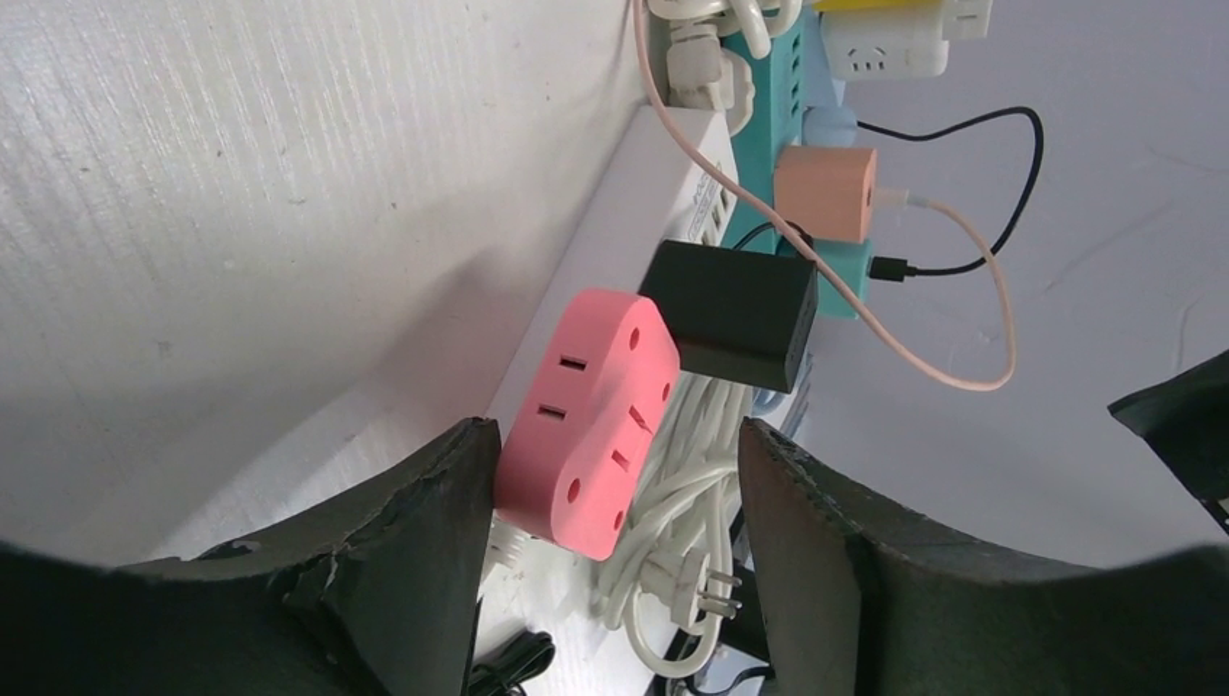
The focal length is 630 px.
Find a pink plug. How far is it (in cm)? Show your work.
Position in the image: (590, 412)
Endpoints: (543, 538), (634, 295)
Span in the image = sqrt((634 - 543)^2 + (538 - 295)^2) = 259 px
Actual span ≈ 5.9 cm
Distance = focal length * actual span / span in the image = 630 * 5.9 / 259 = 14.4 cm
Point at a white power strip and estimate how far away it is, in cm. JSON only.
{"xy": [658, 202], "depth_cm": 21.1}
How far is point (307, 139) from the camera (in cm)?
11.8
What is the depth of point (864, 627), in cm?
6.9
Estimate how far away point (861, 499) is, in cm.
9.3
